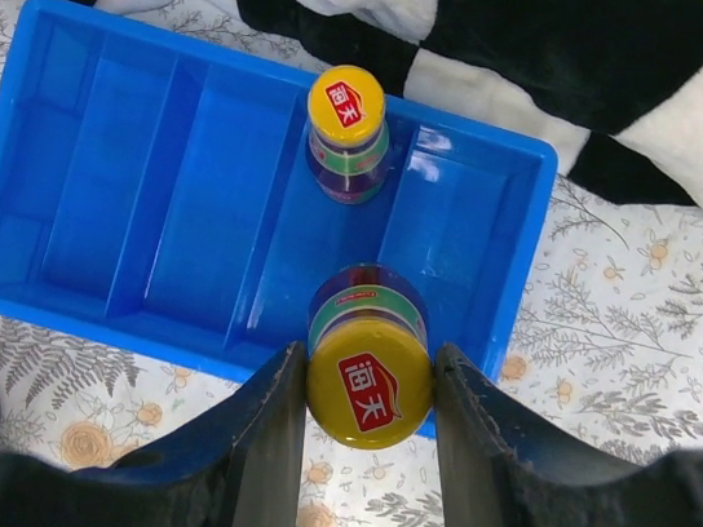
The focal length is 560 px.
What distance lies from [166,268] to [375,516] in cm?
25.3

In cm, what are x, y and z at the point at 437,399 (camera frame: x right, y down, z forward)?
(2.0, 3.2, 13.1)

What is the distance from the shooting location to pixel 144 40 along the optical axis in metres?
0.355

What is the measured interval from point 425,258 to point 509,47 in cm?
16.1

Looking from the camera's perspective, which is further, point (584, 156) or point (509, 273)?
point (584, 156)

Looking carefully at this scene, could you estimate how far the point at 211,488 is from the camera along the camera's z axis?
62 mm

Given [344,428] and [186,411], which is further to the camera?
[186,411]

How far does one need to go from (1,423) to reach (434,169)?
390 mm

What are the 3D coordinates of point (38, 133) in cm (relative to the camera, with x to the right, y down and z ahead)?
(-21.1, -8.8, 38.7)

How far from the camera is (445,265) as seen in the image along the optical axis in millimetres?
428

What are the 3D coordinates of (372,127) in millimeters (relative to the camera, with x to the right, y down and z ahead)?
(9, -57, 237)

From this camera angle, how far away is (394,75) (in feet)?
1.382

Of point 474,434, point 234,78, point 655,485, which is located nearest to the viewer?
point 655,485

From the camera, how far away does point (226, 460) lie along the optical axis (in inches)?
2.84

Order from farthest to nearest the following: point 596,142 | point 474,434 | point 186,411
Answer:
point 186,411
point 596,142
point 474,434

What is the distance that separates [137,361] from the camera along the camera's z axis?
0.438 metres

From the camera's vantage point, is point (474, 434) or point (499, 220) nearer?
point (474, 434)

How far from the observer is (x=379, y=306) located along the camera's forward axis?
151 millimetres

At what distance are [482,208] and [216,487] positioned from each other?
38.8 centimetres

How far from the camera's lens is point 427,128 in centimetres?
36.2

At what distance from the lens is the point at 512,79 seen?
394 mm

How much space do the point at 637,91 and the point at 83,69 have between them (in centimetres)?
37.7

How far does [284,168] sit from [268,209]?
35mm
